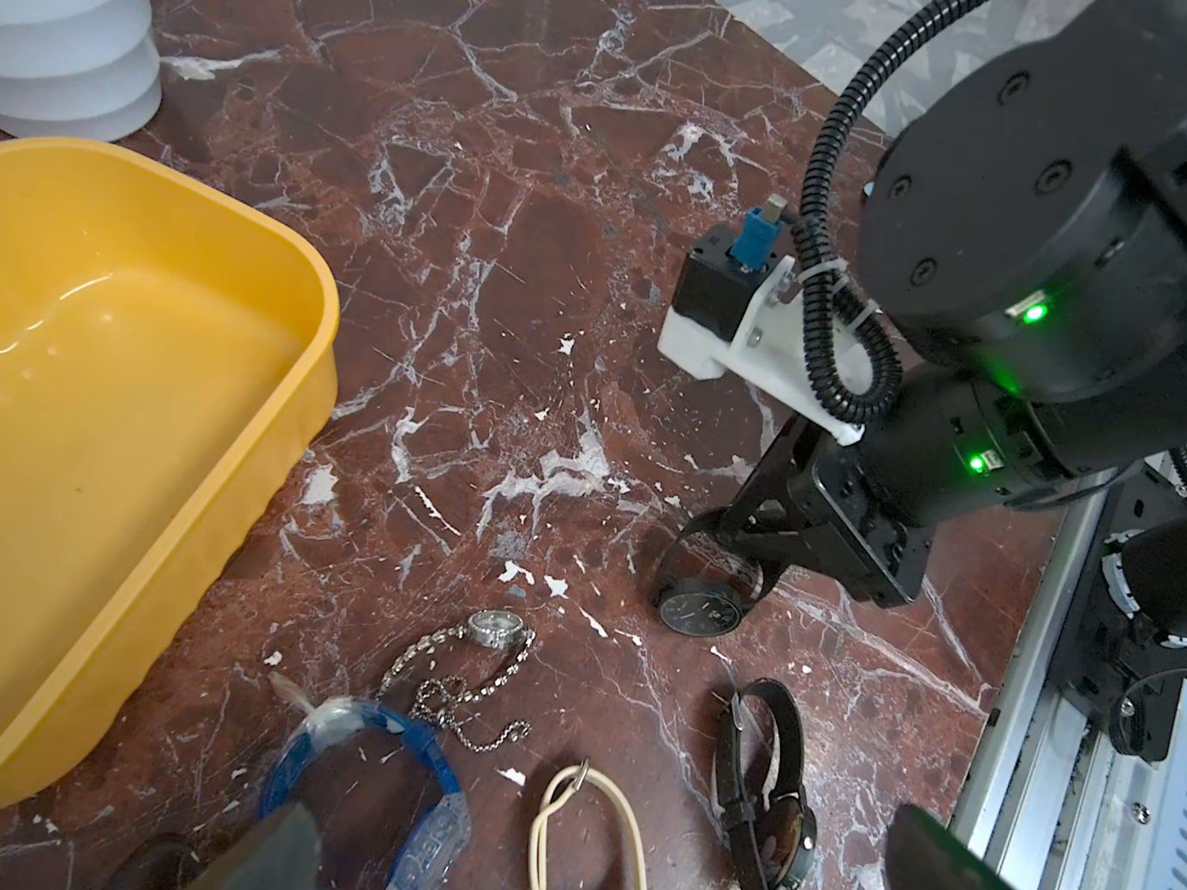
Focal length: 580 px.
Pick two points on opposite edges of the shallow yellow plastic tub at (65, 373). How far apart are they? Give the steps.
True size ≈ 24.2 cm
Edge pixels: (63, 140), (63, 773)
Size in the image = 773 - 140 = 633 px
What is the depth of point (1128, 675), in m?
0.333
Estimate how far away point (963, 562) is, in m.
0.354
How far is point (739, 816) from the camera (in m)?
0.242
